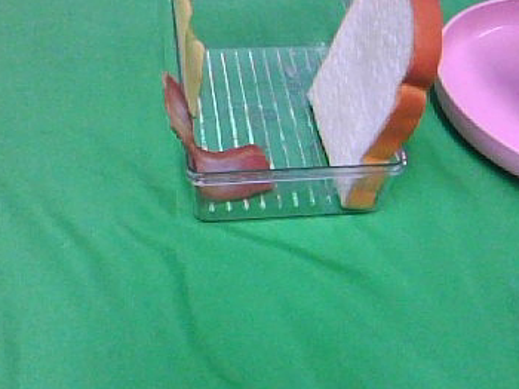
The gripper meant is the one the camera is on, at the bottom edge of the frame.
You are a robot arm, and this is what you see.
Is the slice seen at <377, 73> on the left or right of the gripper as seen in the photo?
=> right
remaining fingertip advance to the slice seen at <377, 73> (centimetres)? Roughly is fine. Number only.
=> 33
